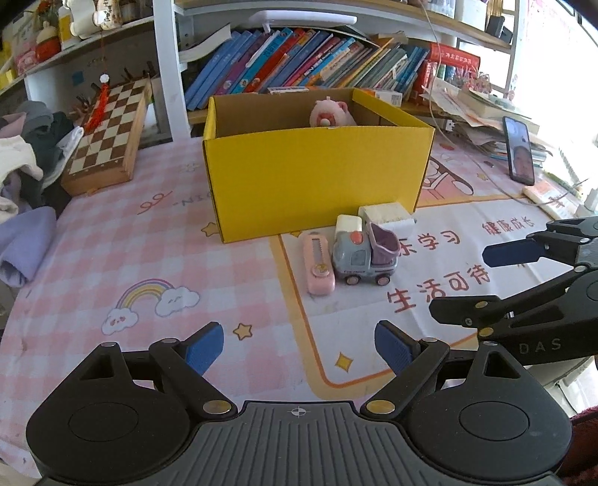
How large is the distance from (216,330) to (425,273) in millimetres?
219

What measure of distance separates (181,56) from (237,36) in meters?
0.14

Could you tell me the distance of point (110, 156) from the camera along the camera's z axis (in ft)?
1.23

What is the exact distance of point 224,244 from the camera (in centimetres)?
29.4

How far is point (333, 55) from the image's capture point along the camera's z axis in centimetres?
54.1

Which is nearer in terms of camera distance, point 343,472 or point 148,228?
point 343,472

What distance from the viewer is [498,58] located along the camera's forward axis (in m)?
0.55

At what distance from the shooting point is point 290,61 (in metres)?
0.54

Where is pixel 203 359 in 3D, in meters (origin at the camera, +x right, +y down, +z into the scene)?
(-0.042, 0.044, 0.110)

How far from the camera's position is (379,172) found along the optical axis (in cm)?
27.7

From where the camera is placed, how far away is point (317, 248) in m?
0.27

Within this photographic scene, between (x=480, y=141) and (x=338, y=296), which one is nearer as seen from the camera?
(x=338, y=296)

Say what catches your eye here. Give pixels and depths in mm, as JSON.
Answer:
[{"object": "chessboard", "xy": [108, 134], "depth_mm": 391}, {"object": "toy truck", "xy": [360, 254], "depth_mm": 237}, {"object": "yellow box", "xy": [317, 180], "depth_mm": 266}, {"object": "pink plush toy", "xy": [331, 112], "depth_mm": 357}, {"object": "table", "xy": [94, 262], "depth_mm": 272}, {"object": "pink flat case", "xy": [317, 267], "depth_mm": 246}]

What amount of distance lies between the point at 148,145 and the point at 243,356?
0.58 metres

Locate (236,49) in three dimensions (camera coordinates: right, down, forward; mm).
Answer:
(-145, -474, 494)

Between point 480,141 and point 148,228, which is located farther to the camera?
point 480,141

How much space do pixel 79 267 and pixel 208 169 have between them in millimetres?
212

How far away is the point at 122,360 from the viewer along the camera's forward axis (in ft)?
0.24
